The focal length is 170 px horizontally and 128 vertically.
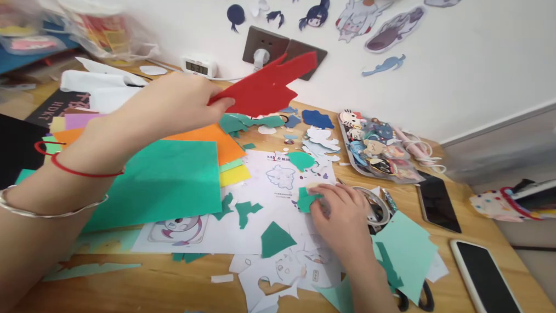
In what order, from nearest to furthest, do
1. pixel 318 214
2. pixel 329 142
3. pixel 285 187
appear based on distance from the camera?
1. pixel 318 214
2. pixel 285 187
3. pixel 329 142

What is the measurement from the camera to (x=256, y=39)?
0.327 m

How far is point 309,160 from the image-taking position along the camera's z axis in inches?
14.33

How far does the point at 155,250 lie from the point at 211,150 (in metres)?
0.179

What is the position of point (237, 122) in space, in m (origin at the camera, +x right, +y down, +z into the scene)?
(-0.080, -0.090, 0.333)

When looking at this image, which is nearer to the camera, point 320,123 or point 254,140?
point 254,140

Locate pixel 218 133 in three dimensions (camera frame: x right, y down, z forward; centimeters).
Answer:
(-10.8, -5.7, 30.3)

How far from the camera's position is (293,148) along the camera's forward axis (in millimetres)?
371

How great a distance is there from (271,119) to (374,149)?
0.258 metres

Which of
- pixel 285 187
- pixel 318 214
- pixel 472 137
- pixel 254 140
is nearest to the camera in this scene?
pixel 318 214

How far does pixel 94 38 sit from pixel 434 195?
93.4 cm

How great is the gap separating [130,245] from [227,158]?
0.181 m

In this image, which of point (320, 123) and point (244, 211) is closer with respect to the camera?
point (244, 211)

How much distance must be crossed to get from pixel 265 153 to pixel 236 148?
59mm

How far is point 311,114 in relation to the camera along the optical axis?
47.3 centimetres

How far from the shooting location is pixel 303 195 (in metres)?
0.313

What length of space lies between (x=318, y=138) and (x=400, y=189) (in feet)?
0.767

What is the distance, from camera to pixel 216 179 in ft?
0.843

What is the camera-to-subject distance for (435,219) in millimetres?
480

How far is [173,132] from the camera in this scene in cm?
14.2

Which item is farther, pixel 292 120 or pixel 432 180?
pixel 432 180

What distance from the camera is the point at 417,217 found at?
0.386 meters

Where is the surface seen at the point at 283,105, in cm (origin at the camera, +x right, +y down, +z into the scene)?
(1.0, -13.2, 32.7)
